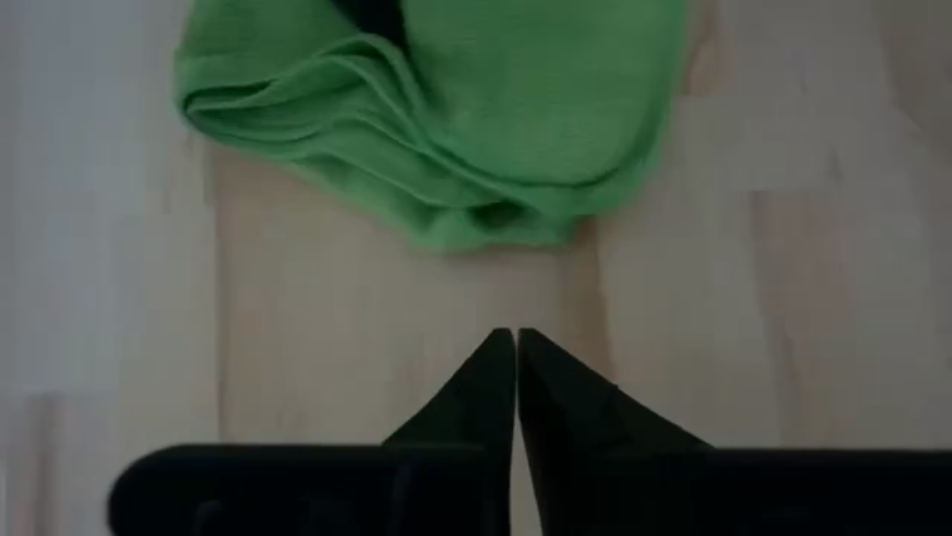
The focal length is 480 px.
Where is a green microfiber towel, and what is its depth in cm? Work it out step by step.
Location: (467, 110)
Opposite edges: (192, 124), (664, 124)
Apparent size = 664 − 192 = 472 px
Real size ≈ 15.6 cm
Distance = focal length × real size / apparent size = 480 × 15.6 / 472 = 15.9 cm
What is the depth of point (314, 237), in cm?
17.4
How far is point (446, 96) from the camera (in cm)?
14.7
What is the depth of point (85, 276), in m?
0.189
